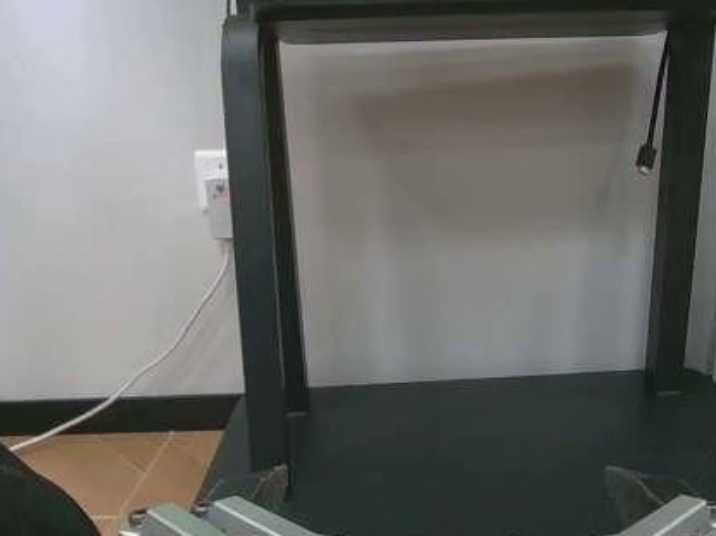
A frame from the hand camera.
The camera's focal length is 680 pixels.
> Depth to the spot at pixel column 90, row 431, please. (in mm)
1091 millimetres
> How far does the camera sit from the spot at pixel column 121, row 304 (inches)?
41.2 inches
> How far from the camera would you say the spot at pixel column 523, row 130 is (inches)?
37.0 inches
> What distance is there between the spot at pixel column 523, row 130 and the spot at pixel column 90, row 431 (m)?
0.815 metres
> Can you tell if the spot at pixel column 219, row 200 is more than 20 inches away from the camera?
yes
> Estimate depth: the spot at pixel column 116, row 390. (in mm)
1083 millimetres
